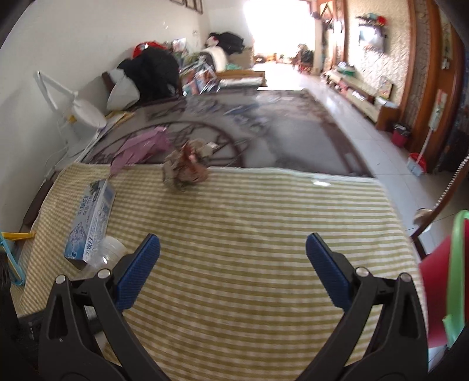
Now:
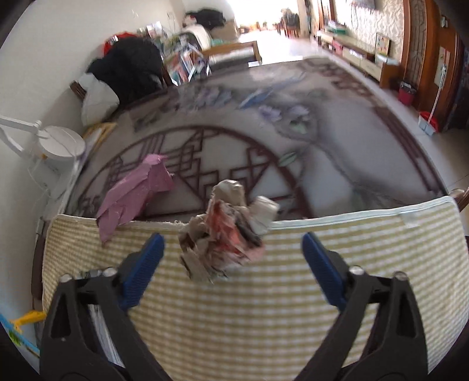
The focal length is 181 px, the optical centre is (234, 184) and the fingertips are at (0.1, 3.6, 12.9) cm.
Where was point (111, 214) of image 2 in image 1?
[124, 154]
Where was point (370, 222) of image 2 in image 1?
[282, 175]
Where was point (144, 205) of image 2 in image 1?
[146, 155]
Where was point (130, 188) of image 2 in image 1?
[141, 140]
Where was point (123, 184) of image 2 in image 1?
[136, 138]
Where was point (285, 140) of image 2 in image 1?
[243, 133]
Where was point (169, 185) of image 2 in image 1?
[166, 146]
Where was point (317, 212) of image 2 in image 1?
[247, 167]
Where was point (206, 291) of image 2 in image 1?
[169, 197]
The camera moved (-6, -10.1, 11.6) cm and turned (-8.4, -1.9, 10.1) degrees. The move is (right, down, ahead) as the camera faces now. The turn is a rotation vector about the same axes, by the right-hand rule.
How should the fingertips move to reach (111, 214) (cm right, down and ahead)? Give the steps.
In image 1: (124, 154)
Lens distortion: too large to triangulate
Estimated depth ≈ 18.3 cm
Right of the camera ≈ -15.2 cm
Down from the camera ≈ 3.6 cm
From the fingertips = (right, down, depth) − fingertips = (-15.2, 3.6, 18.3) − (0.1, 3.6, 12.9) = (-15.3, 0.0, 5.4) cm
Would closing now pinch that exact spot? no
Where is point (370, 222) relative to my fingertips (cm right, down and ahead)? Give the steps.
In image 1: (282, 175)
Lens distortion: too large to triangulate
Estimated depth ≈ 14.0 cm
Right of the camera ≈ 13.5 cm
Down from the camera ≈ 3.8 cm
From the fingertips = (right, down, depth) − fingertips = (13.5, 3.8, 14.0) − (0.1, 3.6, 12.9) = (13.4, 0.2, 1.1) cm
Would closing now pinch that exact spot? no
